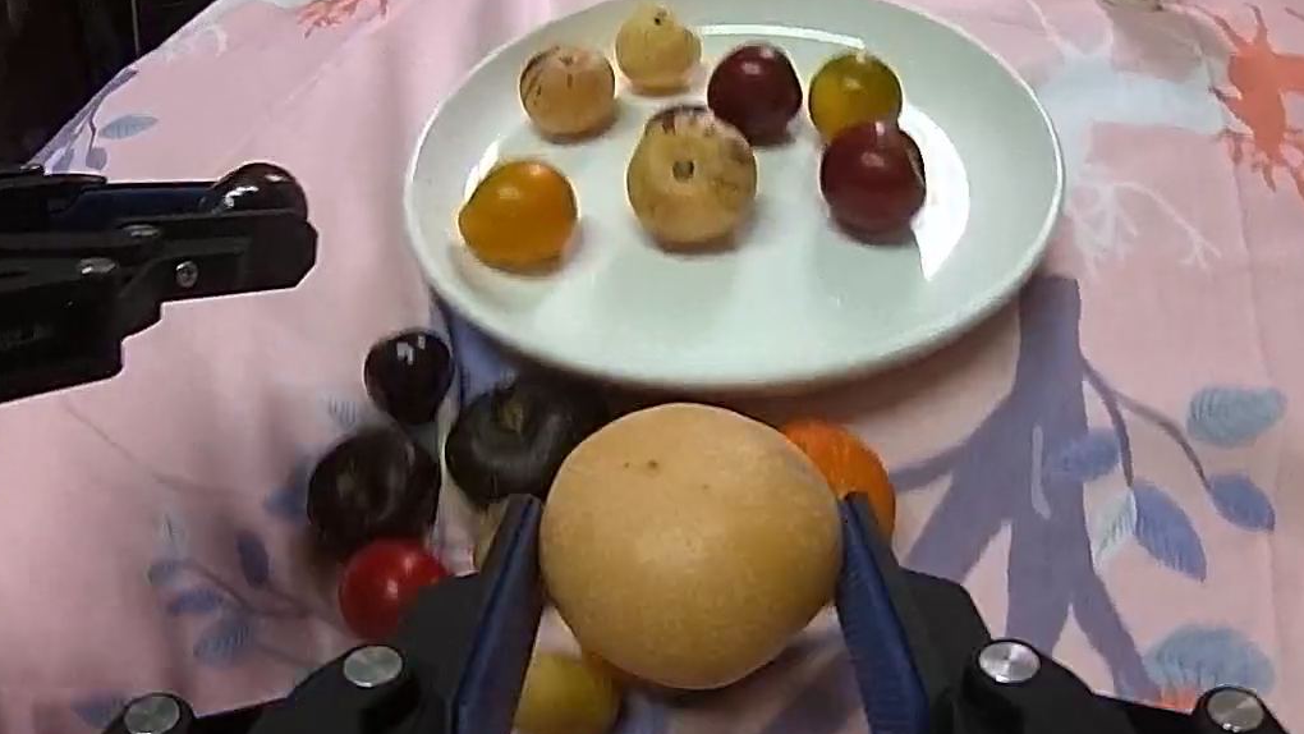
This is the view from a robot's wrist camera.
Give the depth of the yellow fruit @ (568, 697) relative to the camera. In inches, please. Its depth is about 6.7 in.
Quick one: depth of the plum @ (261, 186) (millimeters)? I'd estimate 168 mm.
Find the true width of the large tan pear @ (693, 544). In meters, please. That'd be about 0.043 m.
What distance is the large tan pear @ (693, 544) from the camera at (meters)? I'd say 0.100 m.
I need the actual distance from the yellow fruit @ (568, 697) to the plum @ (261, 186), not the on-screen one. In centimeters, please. 14.3 cm
